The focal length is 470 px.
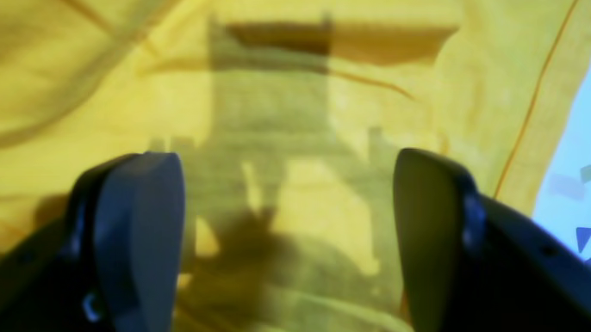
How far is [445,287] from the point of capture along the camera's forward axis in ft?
0.279

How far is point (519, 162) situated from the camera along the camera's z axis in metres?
0.178

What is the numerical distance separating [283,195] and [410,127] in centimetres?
5.0

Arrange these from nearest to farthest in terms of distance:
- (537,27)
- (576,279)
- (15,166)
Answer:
1. (576,279)
2. (15,166)
3. (537,27)

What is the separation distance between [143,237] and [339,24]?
9.3 cm

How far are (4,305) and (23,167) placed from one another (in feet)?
0.246

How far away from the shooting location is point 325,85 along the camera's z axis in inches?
6.04

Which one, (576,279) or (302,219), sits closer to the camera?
(576,279)

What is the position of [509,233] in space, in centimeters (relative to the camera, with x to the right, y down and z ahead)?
(3.4, 1.1, 7.7)

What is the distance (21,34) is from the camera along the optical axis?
12.0cm

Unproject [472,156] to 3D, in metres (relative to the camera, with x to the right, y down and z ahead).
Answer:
(0.063, -0.003, 0.171)

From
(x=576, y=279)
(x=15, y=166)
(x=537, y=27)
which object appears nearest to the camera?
(x=576, y=279)

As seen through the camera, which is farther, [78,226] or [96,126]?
[96,126]

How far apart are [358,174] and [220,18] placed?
65mm

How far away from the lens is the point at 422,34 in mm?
157

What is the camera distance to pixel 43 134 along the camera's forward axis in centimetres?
12.9

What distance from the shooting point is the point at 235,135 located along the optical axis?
145mm

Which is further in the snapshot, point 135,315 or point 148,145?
point 148,145

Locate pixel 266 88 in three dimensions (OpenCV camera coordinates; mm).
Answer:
(-9, -24, 147)

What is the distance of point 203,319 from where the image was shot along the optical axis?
14.2cm

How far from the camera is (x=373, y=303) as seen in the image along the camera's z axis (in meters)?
0.159

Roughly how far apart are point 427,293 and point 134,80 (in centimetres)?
9.8

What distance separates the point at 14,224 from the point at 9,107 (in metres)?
0.031
